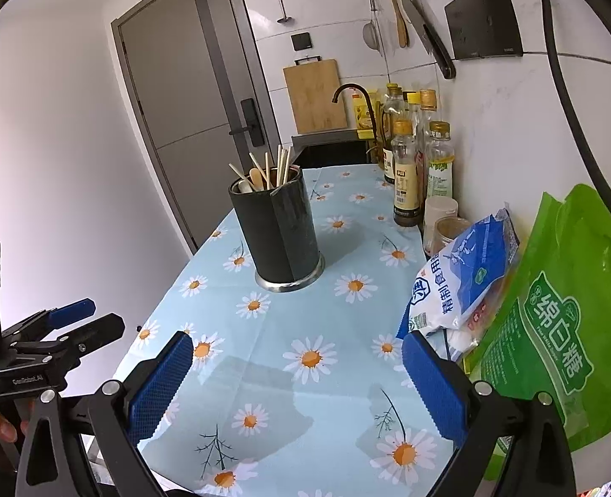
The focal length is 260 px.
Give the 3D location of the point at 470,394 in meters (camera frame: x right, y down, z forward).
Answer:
(0.054, 0.046, 0.061)

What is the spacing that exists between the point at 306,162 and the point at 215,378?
975mm

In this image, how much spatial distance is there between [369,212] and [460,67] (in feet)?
1.168

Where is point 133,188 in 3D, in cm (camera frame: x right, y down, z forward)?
(-113.0, -41.4, 141.0)

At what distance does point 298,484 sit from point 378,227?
1.443 feet

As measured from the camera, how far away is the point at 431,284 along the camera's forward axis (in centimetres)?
29.3

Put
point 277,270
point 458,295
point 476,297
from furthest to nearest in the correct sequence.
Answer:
point 277,270 > point 458,295 > point 476,297

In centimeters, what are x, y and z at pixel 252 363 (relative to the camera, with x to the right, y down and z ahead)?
(-6.6, 14.2, 29.4)

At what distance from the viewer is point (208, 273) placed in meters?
0.471

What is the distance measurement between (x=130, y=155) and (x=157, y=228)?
1.852 ft

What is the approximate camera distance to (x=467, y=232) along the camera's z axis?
0.259 metres

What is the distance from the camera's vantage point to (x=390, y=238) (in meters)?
0.455

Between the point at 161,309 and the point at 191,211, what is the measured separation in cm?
145.7

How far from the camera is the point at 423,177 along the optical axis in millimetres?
422

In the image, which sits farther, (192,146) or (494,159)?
(192,146)

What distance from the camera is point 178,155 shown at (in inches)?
57.17

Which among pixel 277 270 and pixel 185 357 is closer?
pixel 185 357

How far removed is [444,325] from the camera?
0.828 ft

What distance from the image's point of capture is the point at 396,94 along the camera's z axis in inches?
20.74

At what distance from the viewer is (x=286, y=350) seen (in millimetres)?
303

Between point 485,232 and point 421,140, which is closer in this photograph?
point 485,232

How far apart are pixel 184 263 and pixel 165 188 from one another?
628mm

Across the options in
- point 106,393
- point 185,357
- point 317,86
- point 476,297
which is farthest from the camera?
point 317,86
